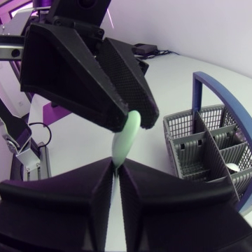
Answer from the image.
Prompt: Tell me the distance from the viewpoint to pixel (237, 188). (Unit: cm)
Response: Looks like 20.7 cm.

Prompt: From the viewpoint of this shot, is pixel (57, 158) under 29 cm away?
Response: no

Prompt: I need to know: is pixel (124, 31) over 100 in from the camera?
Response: no

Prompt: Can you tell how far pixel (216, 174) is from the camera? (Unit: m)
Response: 0.239 m.

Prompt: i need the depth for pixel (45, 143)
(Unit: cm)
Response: 55.4 cm, roughly.

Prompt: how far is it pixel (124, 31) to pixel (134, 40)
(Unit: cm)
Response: Somewhere around 18.3 cm.

